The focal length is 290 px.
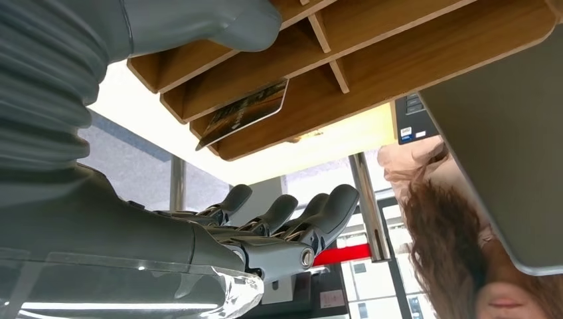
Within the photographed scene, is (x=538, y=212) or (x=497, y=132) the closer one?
(x=538, y=212)

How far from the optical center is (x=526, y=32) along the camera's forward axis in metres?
0.131

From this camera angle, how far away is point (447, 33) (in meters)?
0.149

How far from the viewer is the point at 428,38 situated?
15.3 centimetres

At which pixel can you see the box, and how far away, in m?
(398, 66), 0.156 m

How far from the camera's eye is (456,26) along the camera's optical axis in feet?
0.489

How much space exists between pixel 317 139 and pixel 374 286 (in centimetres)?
291.3

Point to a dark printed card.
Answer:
(242,113)

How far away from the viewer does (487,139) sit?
154mm

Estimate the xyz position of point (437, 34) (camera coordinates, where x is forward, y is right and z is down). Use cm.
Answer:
(15.2, 8.4, -6.9)

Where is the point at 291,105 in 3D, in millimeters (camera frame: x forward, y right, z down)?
(181, 7, -37)

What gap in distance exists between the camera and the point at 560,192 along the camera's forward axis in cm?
12.3

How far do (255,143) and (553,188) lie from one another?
0.152m

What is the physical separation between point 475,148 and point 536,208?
0.139 ft

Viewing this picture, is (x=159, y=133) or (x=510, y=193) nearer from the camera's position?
(x=510, y=193)

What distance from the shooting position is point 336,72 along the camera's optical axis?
0.152 meters

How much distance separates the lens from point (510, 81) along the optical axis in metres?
0.172

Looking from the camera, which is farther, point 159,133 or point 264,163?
point 264,163

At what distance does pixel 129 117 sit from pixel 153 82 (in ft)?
0.712
